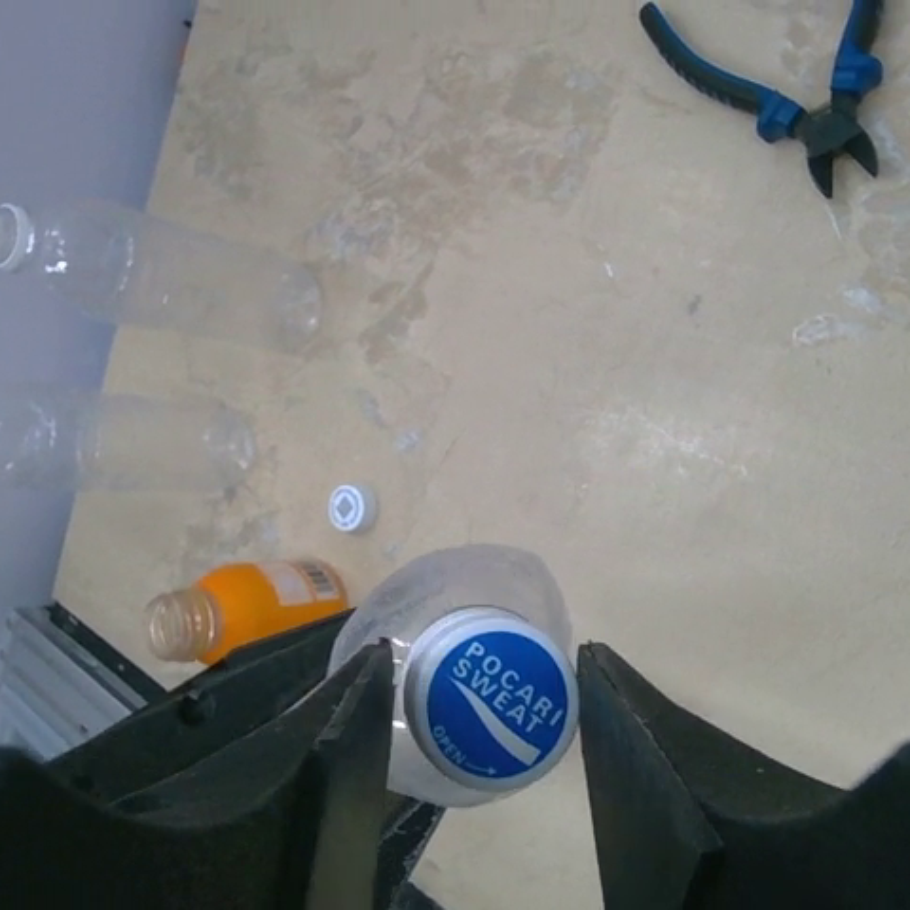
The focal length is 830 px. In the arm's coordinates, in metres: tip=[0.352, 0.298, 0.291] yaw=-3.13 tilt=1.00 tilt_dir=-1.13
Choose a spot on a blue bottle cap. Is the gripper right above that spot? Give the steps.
Blue bottle cap: pixel (491, 708)
Spot straight below the gripper: (484, 667)
Offset right in the image ≈ 0.006 m
Offset up in the image ≈ -0.006 m
Image right, in the arm's axes = (cos(yaw), sin(yaw)) = (cos(-3.13), sin(-3.13)) = (-1.000, -0.012)
Image up, in the arm's axes = (-sin(yaw), cos(yaw)) = (0.012, -1.000)
Move = offset right · image right + offset up · image up = 0.006 · (-1.000, -0.012) + (-0.006) · (0.012, -1.000) = (-0.006, 0.006) m
Goal = tip + move = (0.352, 0.298) + (-0.006, 0.006) = (0.346, 0.304) m
Distance to move = √((-0.006)² + 0.006²) = 0.008 m
Lined up (within 0.02 m)? 0.008 < 0.02, so yes
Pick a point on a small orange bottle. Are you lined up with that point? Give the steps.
Small orange bottle: pixel (251, 603)
Spot straight below the gripper: (484, 667)
Offset right in the image ≈ -0.291 m
Offset up in the image ≈ 0.002 m
Image right, in the arm's axes = (cos(yaw), sin(yaw)) = (cos(-3.13), sin(-3.13)) = (-1.000, -0.012)
Image up, in the arm's axes = (-sin(yaw), cos(yaw)) = (0.012, -1.000)
Move = offset right · image right + offset up · image up = -0.291 · (-1.000, -0.012) + 0.002 · (0.012, -1.000) = (0.291, 0.001) m
Goal = tip + move = (0.352, 0.298) + (0.291, 0.001) = (0.643, 0.299) m
Distance to move = √(0.291² + 0.001²) = 0.291 m
Lined up (within 0.02 m)? 0.291 ≥ 0.02, so no
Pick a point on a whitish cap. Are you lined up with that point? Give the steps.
Whitish cap: pixel (353, 505)
Spot straight below the gripper: (484, 667)
Offset right in the image ≈ -0.271 m
Offset up in the image ≈ 0.062 m
Image right, in the arm's axes = (cos(yaw), sin(yaw)) = (cos(-3.13), sin(-3.13)) = (-1.000, -0.012)
Image up, in the arm's axes = (-sin(yaw), cos(yaw)) = (0.012, -1.000)
Move = offset right · image right + offset up · image up = -0.271 · (-1.000, -0.012) + 0.062 · (0.012, -1.000) = (0.272, -0.059) m
Goal = tip + move = (0.352, 0.298) + (0.272, -0.059) = (0.624, 0.239) m
Distance to move = √(0.272² + (-0.059)²) = 0.278 m
Lined up (within 0.02 m)? 0.278 ≥ 0.02, so no
